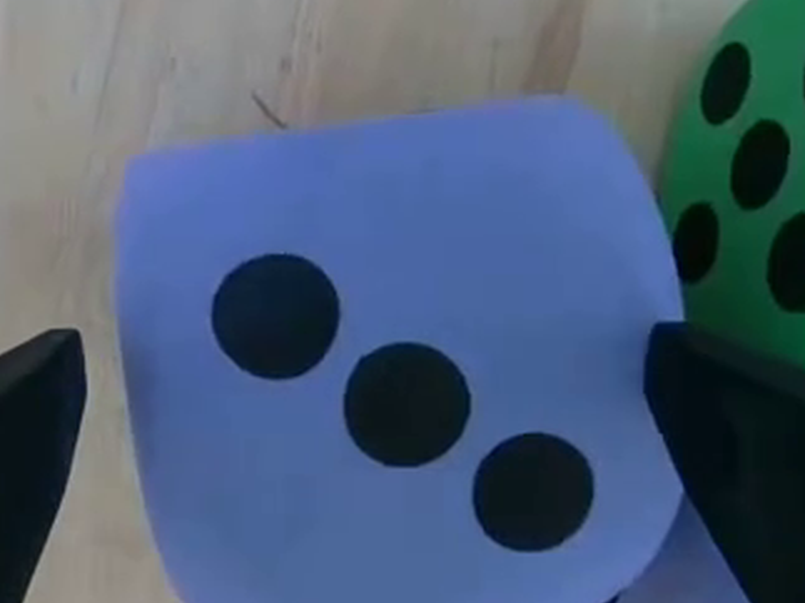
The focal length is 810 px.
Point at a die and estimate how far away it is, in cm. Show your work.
Location: (397, 280)
Opposite edges: (133, 426), (644, 353)
Size in the image = sqrt((644 - 133)**2 + (426 - 353)**2) = 516 px
Physical size ~ 7.0 cm
Distance = focal length * physical size / size in the image = 810 * 7.0 / 516 = 11.0 cm
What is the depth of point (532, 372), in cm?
11.0
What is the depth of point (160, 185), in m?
0.111
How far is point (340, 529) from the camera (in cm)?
11.0
